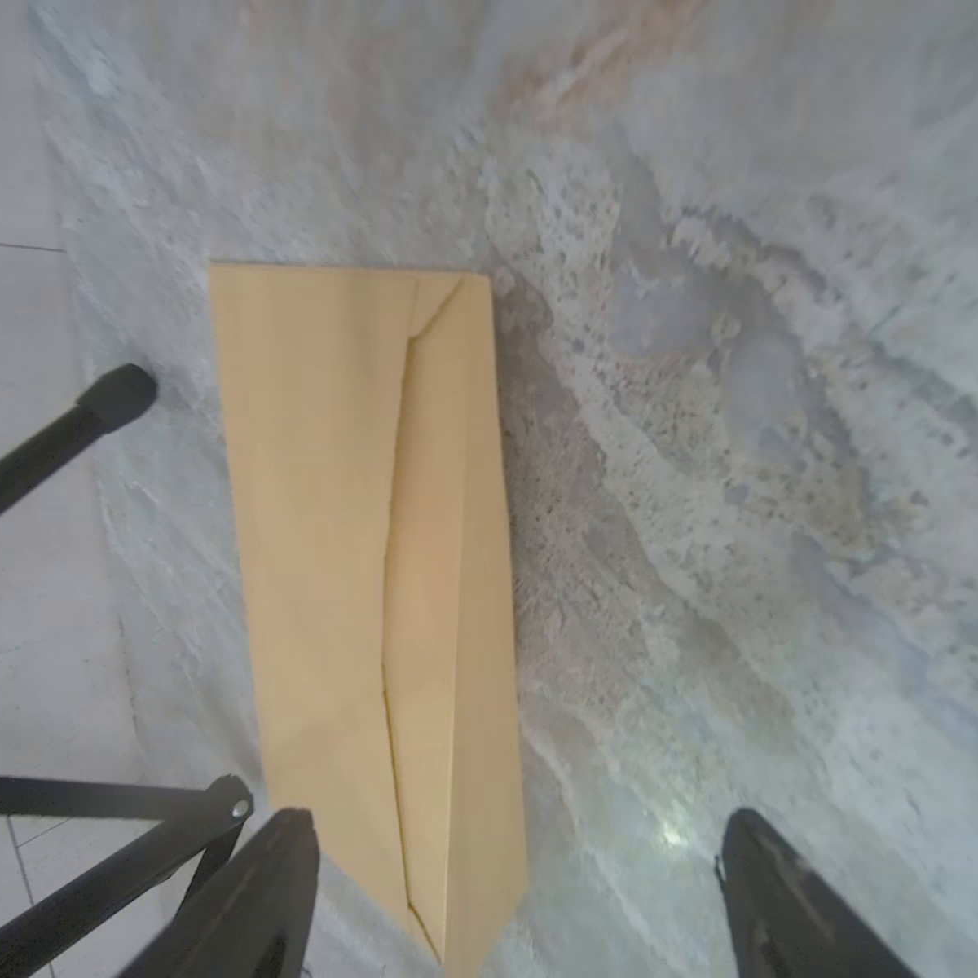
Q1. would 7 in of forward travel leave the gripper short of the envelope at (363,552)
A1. no

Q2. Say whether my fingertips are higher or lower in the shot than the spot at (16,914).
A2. In the shot, the fingertips appear higher than the spot at (16,914).

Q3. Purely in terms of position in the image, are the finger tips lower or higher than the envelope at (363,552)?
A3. The finger tips are lower in the image.

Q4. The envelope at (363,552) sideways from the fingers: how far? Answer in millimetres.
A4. Maybe 47 mm left.

